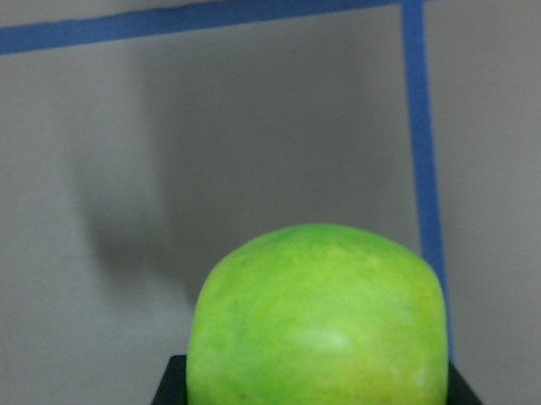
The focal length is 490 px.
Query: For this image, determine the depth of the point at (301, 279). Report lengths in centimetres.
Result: Maybe 13.8 cm.
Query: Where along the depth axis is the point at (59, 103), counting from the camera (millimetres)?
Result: Close to 189 mm.
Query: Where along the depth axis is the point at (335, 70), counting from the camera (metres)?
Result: It's 0.203 m away.
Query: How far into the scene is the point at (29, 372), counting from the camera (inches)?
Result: Looks like 7.8 in.
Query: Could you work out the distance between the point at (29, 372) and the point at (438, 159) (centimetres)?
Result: 19.3 cm
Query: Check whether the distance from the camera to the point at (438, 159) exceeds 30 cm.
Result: no
